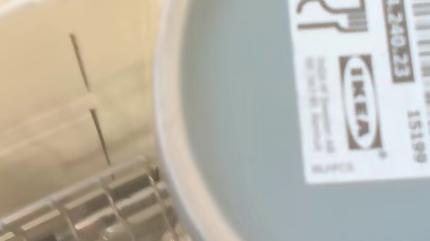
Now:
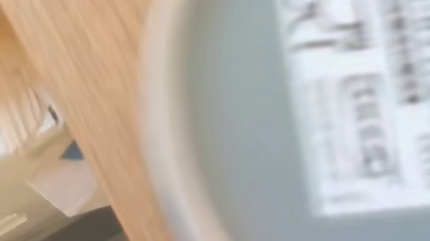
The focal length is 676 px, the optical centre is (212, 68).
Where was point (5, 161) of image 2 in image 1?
out of view
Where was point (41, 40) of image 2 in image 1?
out of view
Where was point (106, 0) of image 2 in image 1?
out of view
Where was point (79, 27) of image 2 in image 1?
out of view
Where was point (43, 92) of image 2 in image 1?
out of view
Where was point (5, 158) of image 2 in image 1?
out of view
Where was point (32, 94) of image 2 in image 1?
out of view
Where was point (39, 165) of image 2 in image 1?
out of view
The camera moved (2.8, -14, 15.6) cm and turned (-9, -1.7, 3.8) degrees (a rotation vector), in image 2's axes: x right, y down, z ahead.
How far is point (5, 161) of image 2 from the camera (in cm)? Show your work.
Match in image 1: out of view, so can't triangulate
Estimated depth ≈ 20.6 cm
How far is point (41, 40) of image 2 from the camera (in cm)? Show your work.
Match in image 1: out of view, so can't triangulate
Estimated depth ≈ 17.8 cm
